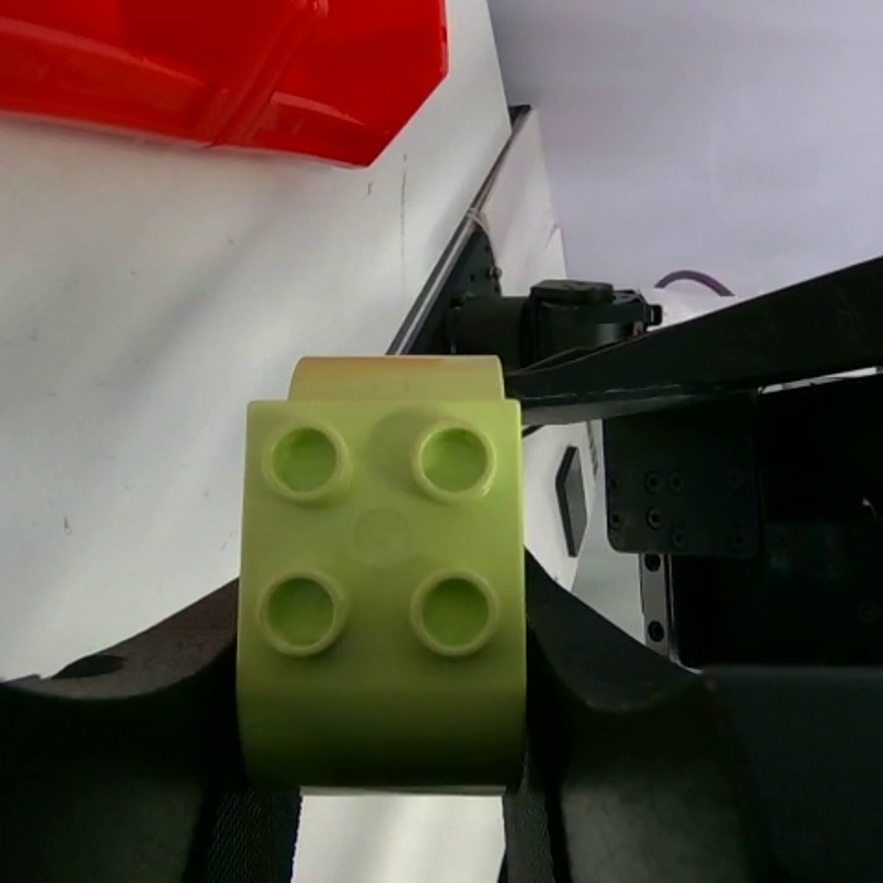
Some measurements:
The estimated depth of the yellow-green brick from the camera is 8 centimetres.
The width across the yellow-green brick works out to 3 centimetres.
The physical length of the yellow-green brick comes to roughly 6 centimetres.
